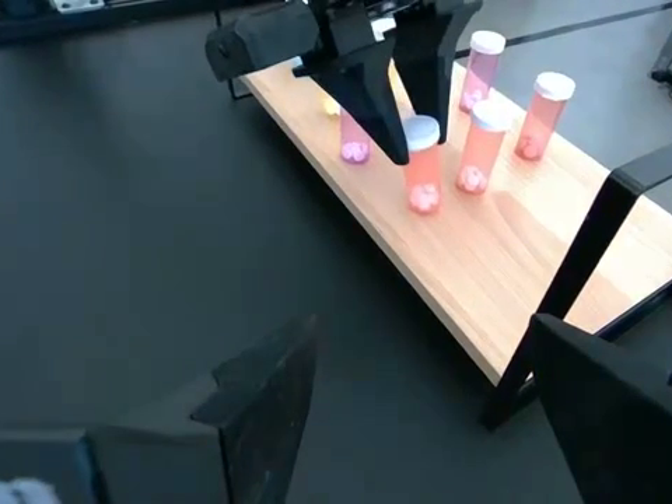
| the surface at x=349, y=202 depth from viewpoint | 31.6 centimetres |
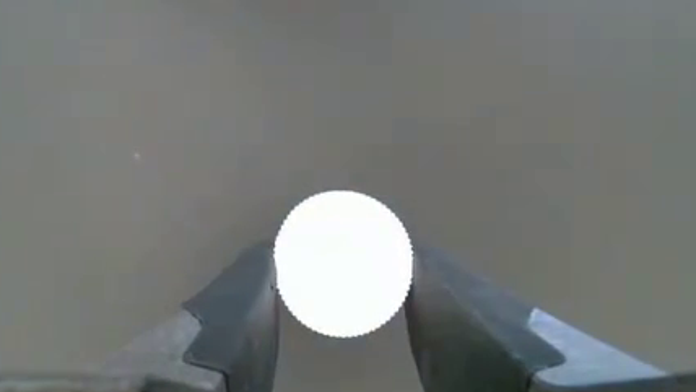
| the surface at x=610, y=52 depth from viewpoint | 18.6 centimetres |
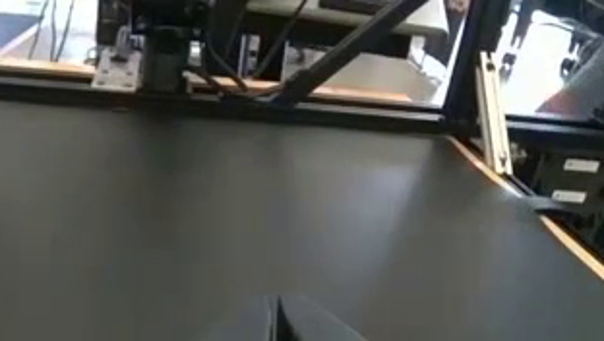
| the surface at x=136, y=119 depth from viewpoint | 66.0 centimetres |
